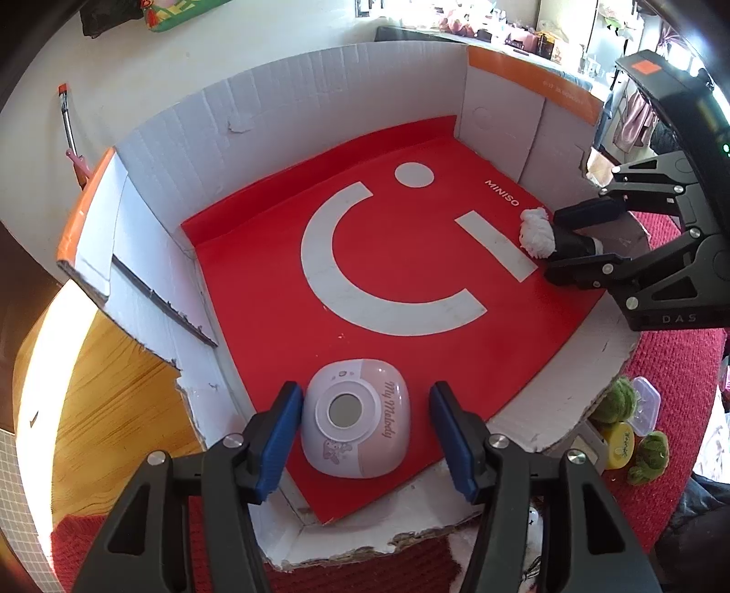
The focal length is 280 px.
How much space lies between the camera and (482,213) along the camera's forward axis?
0.182 meters

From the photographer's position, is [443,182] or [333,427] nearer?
[333,427]

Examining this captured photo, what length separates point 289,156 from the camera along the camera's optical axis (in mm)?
170

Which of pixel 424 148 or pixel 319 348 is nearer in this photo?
pixel 319 348

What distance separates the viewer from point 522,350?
133 millimetres

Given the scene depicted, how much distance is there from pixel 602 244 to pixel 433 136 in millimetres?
173

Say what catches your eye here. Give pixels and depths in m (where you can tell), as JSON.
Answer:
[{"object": "wooden table", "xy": [105, 388]}, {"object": "white cardboard box", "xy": [319, 91], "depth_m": 0.142}, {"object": "red liner", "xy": [410, 283], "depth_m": 0.158}, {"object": "red knitted mat", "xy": [675, 365]}, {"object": "yellow jar", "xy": [620, 445]}]

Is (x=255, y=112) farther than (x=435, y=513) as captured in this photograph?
Yes

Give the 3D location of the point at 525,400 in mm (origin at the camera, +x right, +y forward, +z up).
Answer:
(76, 113, -40)

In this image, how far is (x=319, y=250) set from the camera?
0.564ft

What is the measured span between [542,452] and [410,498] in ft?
0.181

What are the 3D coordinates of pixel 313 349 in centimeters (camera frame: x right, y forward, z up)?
(-2.7, 14.3, -1.7)

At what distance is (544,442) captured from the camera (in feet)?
0.268

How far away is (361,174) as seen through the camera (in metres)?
0.202

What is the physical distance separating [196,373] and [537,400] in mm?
155

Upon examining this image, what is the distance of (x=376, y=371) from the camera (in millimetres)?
110

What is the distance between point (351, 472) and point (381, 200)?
0.572 feet

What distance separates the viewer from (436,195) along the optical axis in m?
0.193
